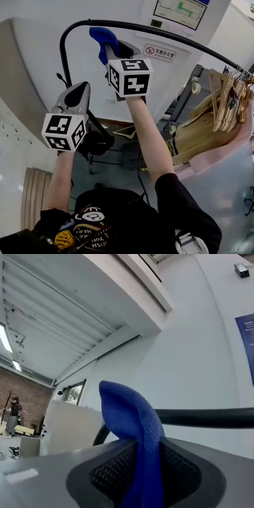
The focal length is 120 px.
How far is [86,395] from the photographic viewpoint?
1.829 m

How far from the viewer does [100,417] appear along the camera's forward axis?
3.504ft

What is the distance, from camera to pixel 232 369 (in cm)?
43.2

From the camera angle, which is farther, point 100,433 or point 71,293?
point 71,293

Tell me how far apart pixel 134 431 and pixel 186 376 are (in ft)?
2.111

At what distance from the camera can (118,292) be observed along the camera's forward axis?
769 millimetres

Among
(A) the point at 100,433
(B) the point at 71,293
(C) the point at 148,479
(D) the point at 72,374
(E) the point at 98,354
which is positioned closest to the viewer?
(C) the point at 148,479

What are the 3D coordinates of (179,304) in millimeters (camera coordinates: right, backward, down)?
(486, -958, -766)

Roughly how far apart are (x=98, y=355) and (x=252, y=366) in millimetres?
1953

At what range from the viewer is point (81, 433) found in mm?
949

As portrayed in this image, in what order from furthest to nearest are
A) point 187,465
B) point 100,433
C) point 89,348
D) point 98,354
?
1. point 89,348
2. point 98,354
3. point 100,433
4. point 187,465

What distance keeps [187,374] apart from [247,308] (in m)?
0.595

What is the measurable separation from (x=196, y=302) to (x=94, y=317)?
1194mm

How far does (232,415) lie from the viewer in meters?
0.097

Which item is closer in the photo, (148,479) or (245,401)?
(148,479)

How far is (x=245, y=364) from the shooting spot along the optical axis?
0.372m

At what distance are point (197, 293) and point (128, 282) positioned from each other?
64.6 cm

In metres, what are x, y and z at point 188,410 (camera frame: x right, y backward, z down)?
(0.085, -0.146, 0.043)

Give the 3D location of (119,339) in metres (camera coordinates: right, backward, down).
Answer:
(-0.103, -1.457, -0.524)

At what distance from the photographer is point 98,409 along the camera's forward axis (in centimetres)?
136.1

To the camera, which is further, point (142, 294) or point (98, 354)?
point (98, 354)

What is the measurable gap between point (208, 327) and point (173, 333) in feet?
0.987

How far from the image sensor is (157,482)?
0.280 feet
